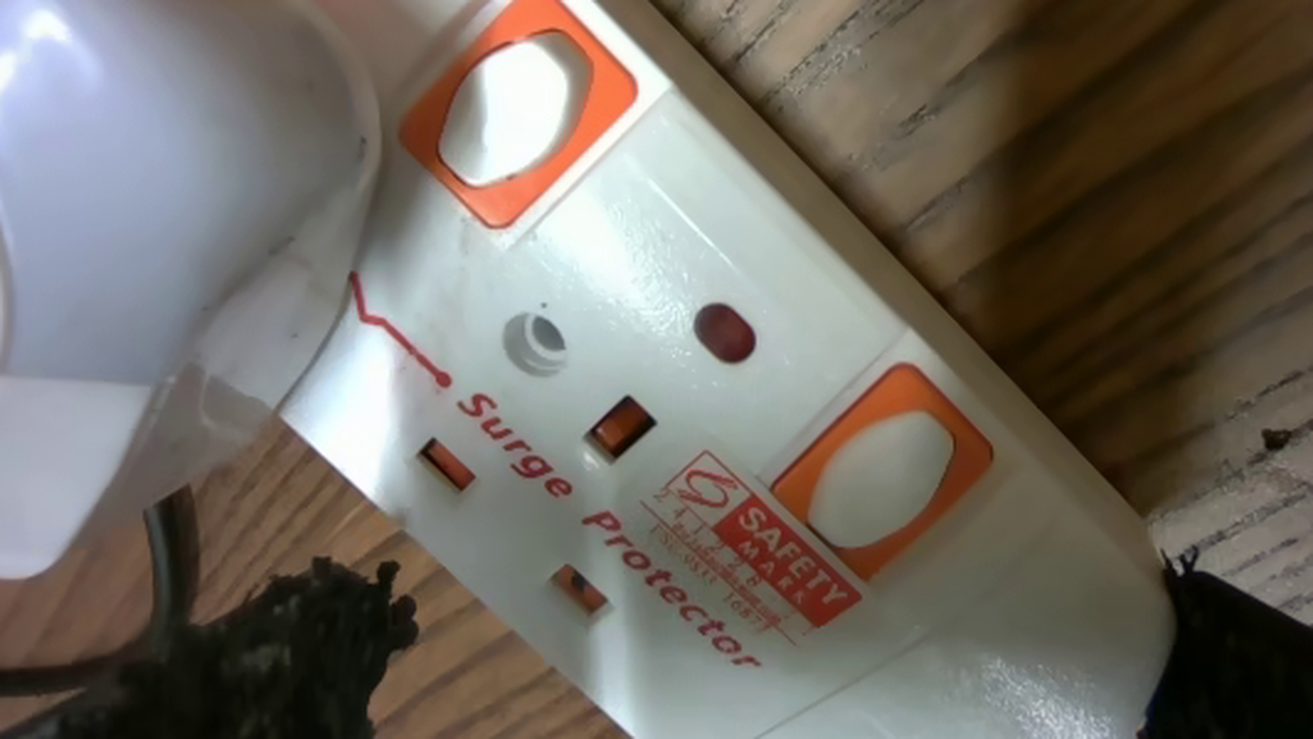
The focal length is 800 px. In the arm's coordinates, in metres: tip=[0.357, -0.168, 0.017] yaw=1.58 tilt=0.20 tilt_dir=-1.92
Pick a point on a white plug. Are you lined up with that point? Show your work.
White plug: at (117, 247)
Going straight down, the gripper lands at: (772, 610)
Offset right in the image ≈ -0.043 m
Offset up in the image ≈ 0.049 m
Image right, in the arm's axes = (cos(yaw), sin(yaw)) = (cos(1.58), sin(1.58)) = (-0.009, 1.000)
Image up, in the arm's axes = (-sin(yaw), cos(yaw)) = (-1.000, -0.009)
Move = offset right × image right + offset up × image up = -0.043 × (-0.009, 1.000) + 0.049 × (-1.000, -0.009) = (-0.049, -0.043) m
Goal = tip + move = (0.357, -0.168) + (-0.049, -0.043) = (0.308, -0.211) m
Length of the move = √((-0.049)² + (-0.043)²) = 0.065 m
Lined up (within 0.02 m)? 0.065 ≥ 0.02, so no
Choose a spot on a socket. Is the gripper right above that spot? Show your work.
Socket: at (708, 444)
Going straight down, the gripper lands at: (772, 610)
Offset right in the image ≈ -0.007 m
Offset up in the image ≈ 0.021 m
Image right, in the arm's axes = (cos(yaw), sin(yaw)) = (cos(1.58), sin(1.58)) = (-0.009, 1.000)
Image up, in the arm's axes = (-sin(yaw), cos(yaw)) = (-1.000, -0.009)
Move = offset right × image right + offset up × image up = -0.007 × (-0.009, 1.000) + 0.021 × (-1.000, -0.009) = (-0.021, -0.007) m
Goal = tip + move = (0.357, -0.168) + (-0.021, -0.007) = (0.336, -0.175) m
Length of the move = √((-0.021)² + (-0.007)²) = 0.022 m
Lined up (within 0.02 m)? 0.022 ≥ 0.02, so no
